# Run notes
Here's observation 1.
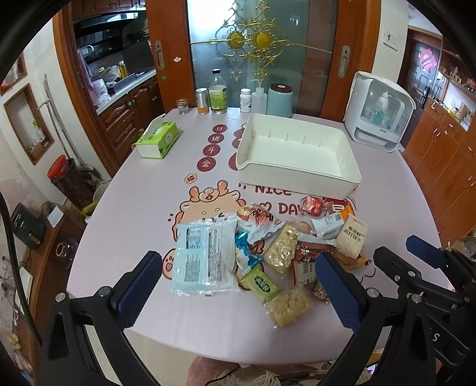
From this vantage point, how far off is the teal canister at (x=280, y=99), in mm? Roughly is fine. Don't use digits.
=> six hundred ten millimetres
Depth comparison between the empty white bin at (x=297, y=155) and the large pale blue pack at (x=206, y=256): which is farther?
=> the empty white bin
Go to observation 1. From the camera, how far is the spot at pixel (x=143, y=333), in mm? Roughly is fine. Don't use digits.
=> two hundred forty-nine millimetres
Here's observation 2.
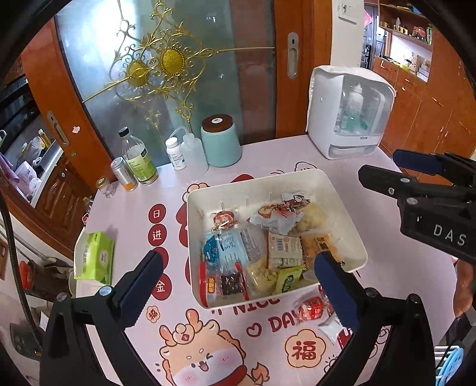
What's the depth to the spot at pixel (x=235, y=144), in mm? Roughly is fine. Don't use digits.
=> five hundred eight millimetres
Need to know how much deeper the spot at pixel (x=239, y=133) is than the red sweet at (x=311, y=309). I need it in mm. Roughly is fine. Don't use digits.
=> three hundred sixty-one millimetres
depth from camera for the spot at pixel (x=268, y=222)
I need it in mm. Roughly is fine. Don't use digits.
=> three hundred seventy millimetres
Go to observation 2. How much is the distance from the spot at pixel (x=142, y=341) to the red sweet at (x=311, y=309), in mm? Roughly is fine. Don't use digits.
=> three hundred fifty-three millimetres
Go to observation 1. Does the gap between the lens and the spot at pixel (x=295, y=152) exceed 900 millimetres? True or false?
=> false
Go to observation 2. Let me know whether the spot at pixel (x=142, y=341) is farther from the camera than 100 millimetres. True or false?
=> true
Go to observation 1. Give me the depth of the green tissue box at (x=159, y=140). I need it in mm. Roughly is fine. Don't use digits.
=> four hundred ninety-nine millimetres
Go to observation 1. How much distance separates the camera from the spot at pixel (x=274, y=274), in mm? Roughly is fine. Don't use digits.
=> three hundred thirty millimetres
